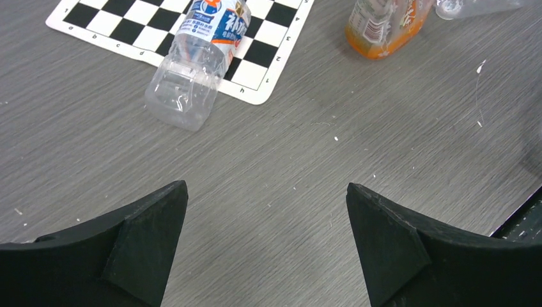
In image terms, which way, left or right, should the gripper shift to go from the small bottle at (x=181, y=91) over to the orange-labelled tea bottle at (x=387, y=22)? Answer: right
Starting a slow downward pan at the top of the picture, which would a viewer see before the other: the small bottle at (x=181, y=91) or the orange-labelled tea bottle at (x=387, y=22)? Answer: the orange-labelled tea bottle
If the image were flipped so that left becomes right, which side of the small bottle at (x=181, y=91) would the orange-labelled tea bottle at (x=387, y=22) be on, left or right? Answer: left
